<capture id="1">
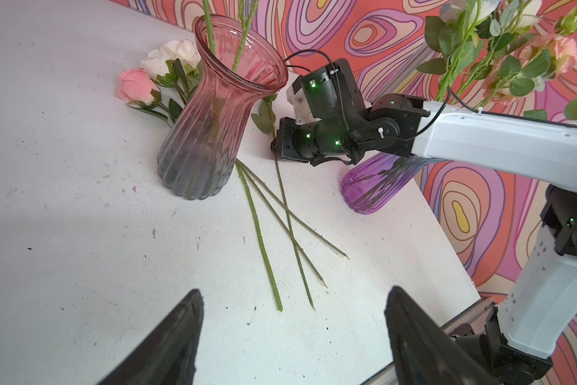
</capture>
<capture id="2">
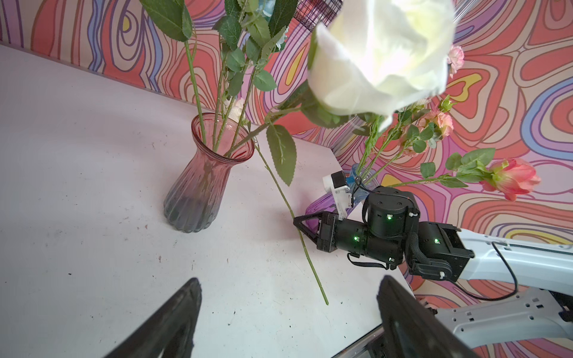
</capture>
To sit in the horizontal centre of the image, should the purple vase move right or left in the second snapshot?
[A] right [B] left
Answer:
[A] right
